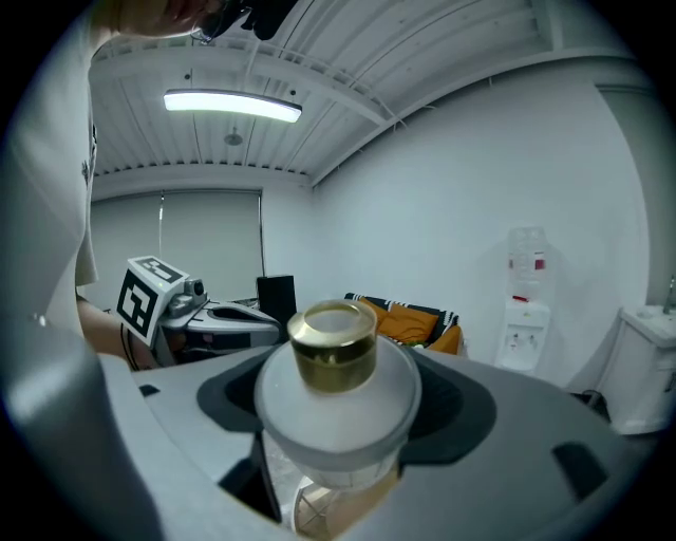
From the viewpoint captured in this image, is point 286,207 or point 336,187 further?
point 286,207

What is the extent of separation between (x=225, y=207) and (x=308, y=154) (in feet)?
5.809

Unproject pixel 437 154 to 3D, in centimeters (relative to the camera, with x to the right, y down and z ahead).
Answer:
(98.1, -116.7, 124.8)

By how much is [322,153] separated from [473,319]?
308.7cm

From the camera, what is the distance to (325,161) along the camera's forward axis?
2469 millimetres

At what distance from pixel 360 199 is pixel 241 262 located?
7.679 ft

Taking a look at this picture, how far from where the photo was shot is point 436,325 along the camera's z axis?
136.3cm

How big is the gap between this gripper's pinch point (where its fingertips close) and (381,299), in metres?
2.059

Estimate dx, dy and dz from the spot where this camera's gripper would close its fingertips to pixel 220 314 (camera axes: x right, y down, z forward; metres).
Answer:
(-0.158, 0.007, 0.080)

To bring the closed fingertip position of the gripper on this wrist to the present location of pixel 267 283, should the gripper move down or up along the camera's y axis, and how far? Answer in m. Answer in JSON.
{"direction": "down", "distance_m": 0.090}

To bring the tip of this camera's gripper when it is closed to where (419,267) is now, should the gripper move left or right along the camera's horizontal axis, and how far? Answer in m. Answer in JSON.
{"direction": "right", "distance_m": 0.864}

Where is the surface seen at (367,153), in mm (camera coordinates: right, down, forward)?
(391, -1705, 2006)

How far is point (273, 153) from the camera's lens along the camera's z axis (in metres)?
2.161

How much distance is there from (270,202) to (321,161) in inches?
47.61

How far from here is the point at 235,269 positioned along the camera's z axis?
2595 mm

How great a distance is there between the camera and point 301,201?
3065 millimetres

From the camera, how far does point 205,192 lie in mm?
2216

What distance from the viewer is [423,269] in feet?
5.193

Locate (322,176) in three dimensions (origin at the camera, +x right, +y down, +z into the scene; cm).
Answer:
(-32.7, -175.5, 272.8)

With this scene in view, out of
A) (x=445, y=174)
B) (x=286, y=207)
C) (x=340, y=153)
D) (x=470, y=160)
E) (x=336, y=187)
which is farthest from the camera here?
(x=286, y=207)

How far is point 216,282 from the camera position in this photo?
240.0cm

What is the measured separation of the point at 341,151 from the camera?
210.7cm

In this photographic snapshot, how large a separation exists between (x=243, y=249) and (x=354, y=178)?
2305 mm

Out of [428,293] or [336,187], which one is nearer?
[428,293]

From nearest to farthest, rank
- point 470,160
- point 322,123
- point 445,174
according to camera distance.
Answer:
1. point 470,160
2. point 445,174
3. point 322,123

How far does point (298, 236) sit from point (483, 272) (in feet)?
9.524

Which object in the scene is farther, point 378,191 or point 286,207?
point 286,207
